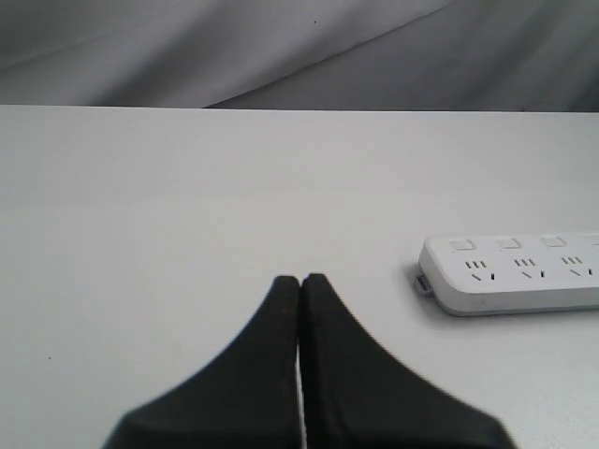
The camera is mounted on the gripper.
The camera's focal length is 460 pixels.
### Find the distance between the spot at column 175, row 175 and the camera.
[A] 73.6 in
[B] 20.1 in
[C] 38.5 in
B

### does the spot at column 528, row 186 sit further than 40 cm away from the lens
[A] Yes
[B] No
A

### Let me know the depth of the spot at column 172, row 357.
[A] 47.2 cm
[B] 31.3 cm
B

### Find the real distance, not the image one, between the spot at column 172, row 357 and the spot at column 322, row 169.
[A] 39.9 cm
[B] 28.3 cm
B

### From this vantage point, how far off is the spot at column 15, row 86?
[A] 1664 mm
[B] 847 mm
B

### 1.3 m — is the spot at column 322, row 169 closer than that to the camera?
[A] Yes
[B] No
A

